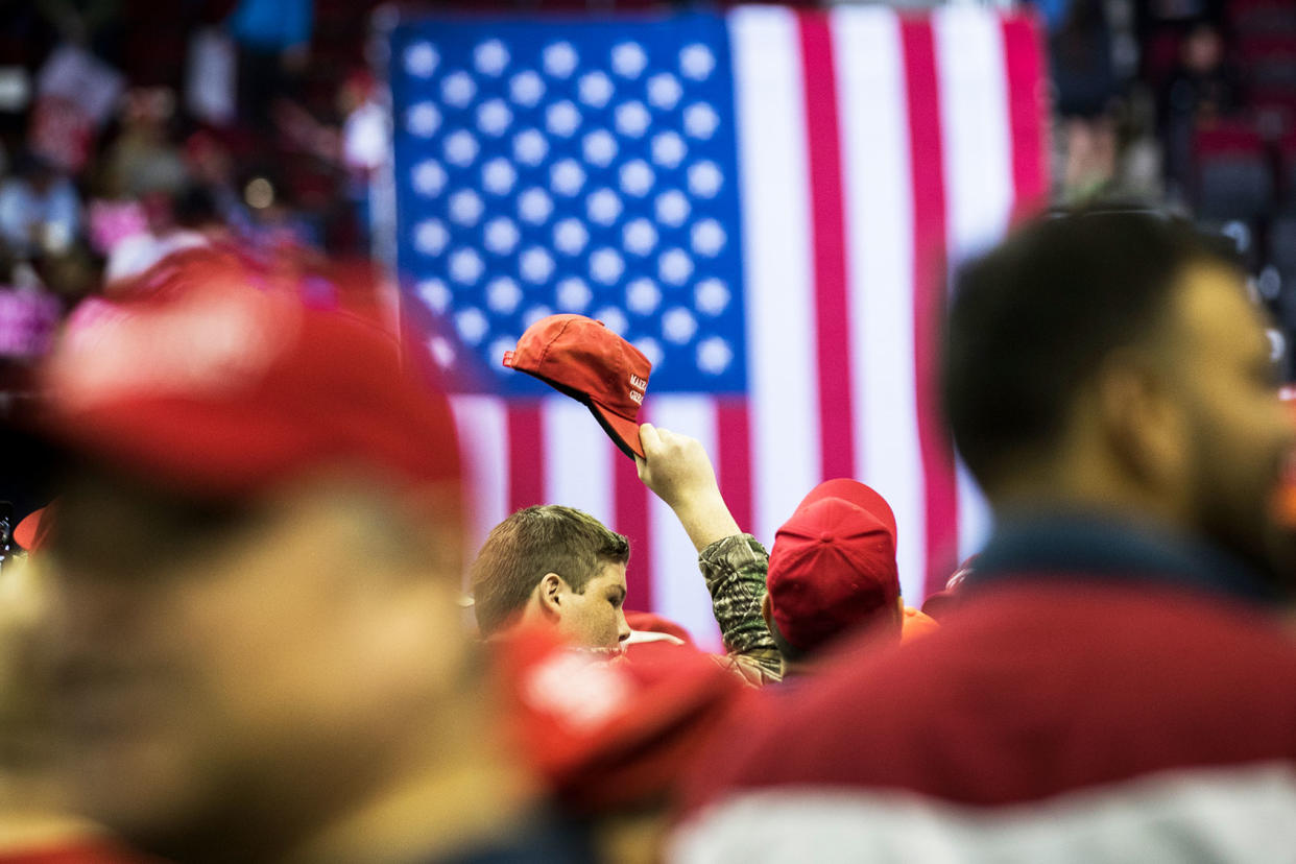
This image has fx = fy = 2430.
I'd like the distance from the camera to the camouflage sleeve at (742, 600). Looks like 3.18 m.
